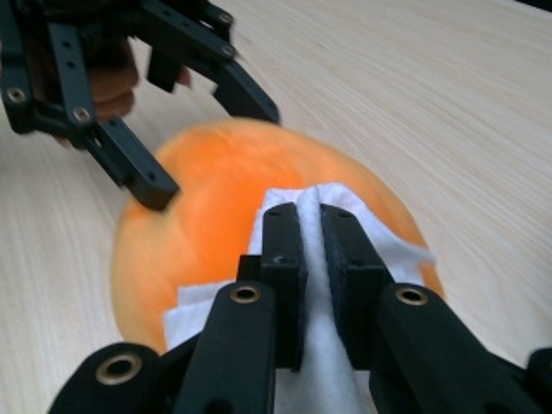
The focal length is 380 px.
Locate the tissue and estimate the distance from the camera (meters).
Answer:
[387, 247], 0.112 meters

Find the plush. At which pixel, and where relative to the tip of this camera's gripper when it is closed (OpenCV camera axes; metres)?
[199, 214], offset (-0.033, -0.004, 0.016)

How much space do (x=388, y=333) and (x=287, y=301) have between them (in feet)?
0.066

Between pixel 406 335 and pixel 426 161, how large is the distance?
0.795 ft

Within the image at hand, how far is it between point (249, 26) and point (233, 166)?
35.8 cm

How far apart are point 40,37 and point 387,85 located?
0.278 meters

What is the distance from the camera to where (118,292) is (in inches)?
5.42

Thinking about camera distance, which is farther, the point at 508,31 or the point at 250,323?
the point at 508,31

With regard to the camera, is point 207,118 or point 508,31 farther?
point 508,31

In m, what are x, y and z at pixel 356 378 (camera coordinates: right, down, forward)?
(0.016, 0.035, 0.076)

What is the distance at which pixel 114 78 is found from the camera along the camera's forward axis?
19.9 cm

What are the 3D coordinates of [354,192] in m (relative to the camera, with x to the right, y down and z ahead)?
(0.029, -0.005, 0.139)

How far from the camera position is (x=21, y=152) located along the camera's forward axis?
29.9 centimetres

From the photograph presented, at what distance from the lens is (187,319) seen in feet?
0.320

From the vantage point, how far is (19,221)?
0.821ft

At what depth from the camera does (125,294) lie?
131 millimetres

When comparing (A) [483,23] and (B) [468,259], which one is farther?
(A) [483,23]

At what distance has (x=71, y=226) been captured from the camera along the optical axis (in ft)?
0.808

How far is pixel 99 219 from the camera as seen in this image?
25.0cm
